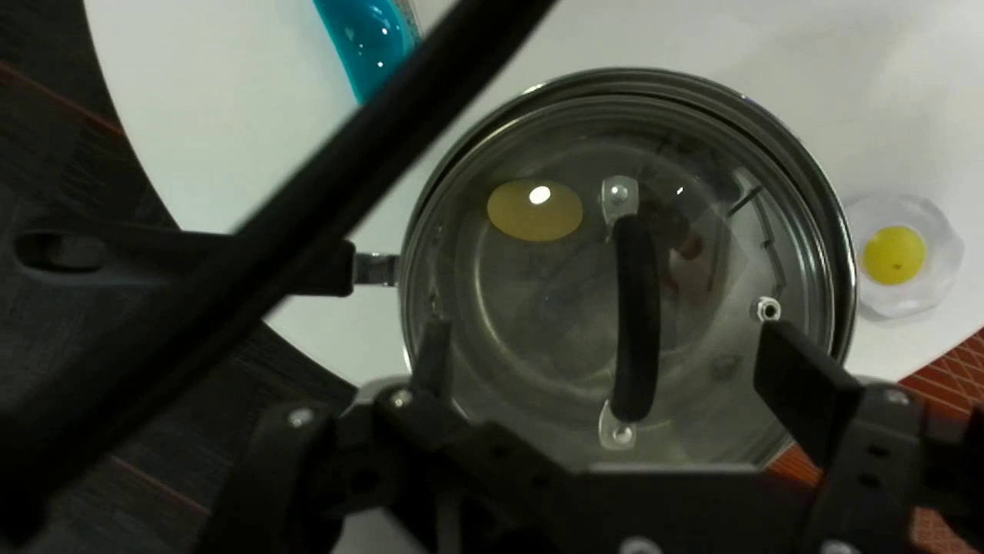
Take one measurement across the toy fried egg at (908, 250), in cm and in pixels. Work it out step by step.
Physical span ≈ 6.4 cm
Opposite edges: (900, 195), (917, 313)
Apparent span = √((917 - 900)² + (313 - 195)²) = 119 px
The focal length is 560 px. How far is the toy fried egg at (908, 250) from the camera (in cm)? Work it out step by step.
Distance = focal length · physical span / apparent span = 560 · 6.4 / 119 = 30.1 cm
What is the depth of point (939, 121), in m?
0.295
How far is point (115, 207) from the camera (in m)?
1.115
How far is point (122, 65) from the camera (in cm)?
33.6
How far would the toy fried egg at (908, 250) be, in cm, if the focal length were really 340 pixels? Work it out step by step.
Distance = focal length · physical span / apparent span = 340 · 6.4 / 119 = 18.3 cm
